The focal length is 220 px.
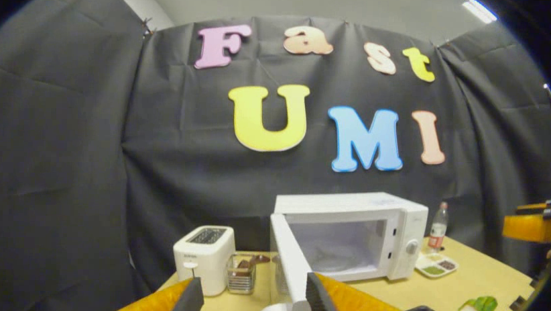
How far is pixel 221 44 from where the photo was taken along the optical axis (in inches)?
39.38

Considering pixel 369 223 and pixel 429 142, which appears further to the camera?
pixel 429 142

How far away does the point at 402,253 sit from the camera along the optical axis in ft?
1.57

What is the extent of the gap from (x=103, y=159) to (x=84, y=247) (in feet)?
1.38

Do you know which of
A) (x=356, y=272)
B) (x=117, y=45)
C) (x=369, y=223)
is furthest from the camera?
(x=117, y=45)

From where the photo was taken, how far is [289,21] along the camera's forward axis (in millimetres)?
1058

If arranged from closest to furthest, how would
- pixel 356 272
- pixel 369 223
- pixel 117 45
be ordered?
pixel 356 272 < pixel 369 223 < pixel 117 45

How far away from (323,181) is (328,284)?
2.621 feet

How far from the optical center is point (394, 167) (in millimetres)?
919

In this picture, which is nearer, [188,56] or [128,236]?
[128,236]

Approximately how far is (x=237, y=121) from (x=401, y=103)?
84.6 cm

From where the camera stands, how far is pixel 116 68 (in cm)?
77.3

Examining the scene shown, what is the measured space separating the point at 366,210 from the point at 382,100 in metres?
0.73

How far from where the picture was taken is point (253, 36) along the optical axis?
1033mm

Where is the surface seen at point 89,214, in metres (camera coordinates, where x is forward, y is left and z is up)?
(0.552, 0.697, -0.229)

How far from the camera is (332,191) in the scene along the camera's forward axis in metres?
0.90

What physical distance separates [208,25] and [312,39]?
24.51 inches

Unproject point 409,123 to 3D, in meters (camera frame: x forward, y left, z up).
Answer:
(0.955, -0.698, 0.207)

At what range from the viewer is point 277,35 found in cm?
103.5

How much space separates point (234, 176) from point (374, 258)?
0.63 meters

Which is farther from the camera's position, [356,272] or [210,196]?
[210,196]

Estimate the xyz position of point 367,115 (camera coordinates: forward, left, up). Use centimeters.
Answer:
(95.1, -44.3, 22.7)

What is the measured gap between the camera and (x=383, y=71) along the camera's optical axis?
1004 mm
